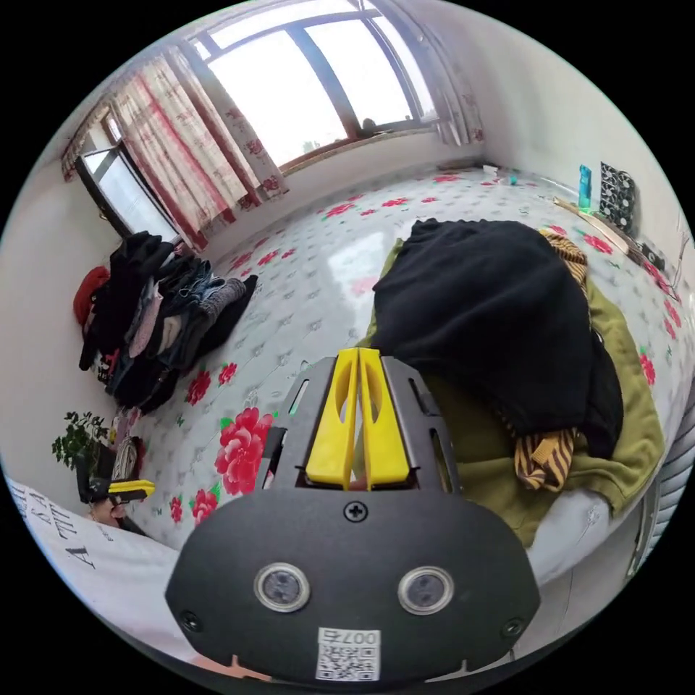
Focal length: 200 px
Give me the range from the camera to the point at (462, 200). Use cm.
68.6 cm.

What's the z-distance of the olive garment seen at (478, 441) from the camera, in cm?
23.3 cm.

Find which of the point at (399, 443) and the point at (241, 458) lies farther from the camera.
The point at (241, 458).

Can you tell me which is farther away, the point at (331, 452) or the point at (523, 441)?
The point at (523, 441).

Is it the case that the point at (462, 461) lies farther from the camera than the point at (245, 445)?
No.

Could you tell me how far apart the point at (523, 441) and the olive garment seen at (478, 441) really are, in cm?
6.3 cm.

